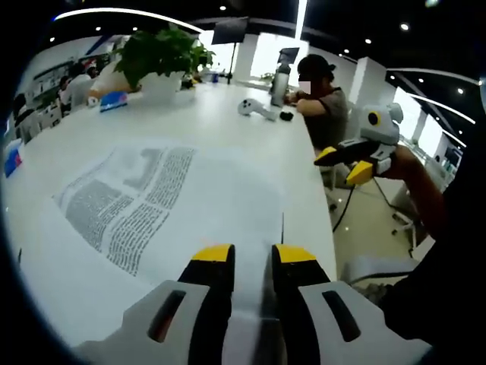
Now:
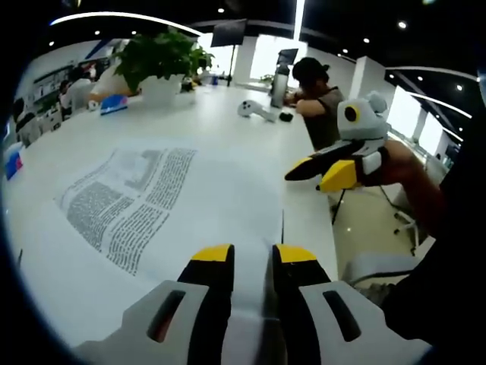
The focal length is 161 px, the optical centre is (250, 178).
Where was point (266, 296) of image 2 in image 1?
[264, 296]
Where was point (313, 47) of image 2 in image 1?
[314, 46]
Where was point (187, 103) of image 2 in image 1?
[187, 101]
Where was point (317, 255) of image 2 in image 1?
[316, 255]
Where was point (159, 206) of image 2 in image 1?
[159, 205]
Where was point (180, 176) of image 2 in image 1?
[180, 175]
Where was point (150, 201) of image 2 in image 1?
[150, 200]
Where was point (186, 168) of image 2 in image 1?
[186, 167]
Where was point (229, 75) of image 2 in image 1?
[230, 73]
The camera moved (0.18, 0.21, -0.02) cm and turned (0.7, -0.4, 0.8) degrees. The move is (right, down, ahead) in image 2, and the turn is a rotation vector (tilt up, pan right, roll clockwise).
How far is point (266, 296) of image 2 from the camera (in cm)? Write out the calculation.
Match in image 1: (264, 296)
Lens distortion: too large to triangulate
Depth by eye ≈ 9.3 cm
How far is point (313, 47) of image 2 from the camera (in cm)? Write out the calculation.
Match in image 1: (314, 46)
Lens distortion: too large to triangulate
Depth by eye ≈ 352.8 cm
